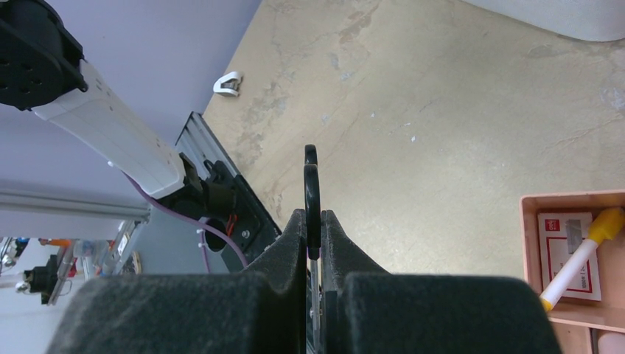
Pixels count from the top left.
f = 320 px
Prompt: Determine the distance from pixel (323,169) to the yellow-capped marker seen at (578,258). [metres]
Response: ~0.311 m

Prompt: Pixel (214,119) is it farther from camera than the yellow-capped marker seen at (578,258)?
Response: Yes

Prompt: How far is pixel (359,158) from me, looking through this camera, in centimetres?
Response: ~43.5 cm

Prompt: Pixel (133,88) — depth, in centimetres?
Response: ~65.7 cm

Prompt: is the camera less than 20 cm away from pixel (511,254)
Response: No

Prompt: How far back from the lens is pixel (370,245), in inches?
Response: ~15.9 in

